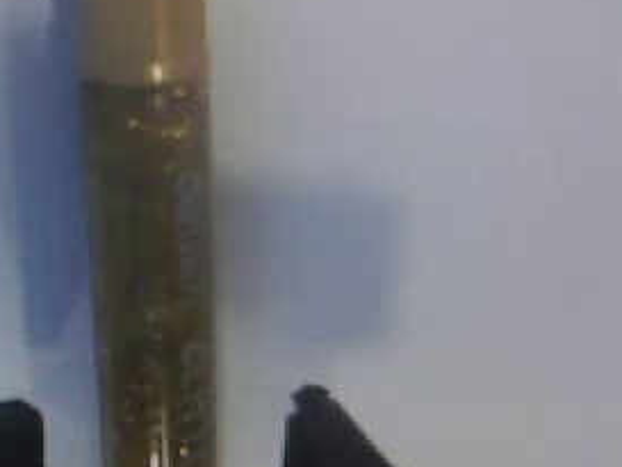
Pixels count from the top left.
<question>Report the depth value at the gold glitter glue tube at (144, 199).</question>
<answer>12.0cm</answer>
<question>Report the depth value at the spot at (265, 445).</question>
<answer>15.0cm</answer>
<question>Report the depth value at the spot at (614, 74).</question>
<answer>14.0cm</answer>
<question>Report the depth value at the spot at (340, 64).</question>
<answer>13.1cm</answer>
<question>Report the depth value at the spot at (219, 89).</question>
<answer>12.8cm</answer>
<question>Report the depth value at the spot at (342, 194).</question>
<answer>13.8cm</answer>
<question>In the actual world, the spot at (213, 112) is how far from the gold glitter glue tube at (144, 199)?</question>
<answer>1.5cm</answer>
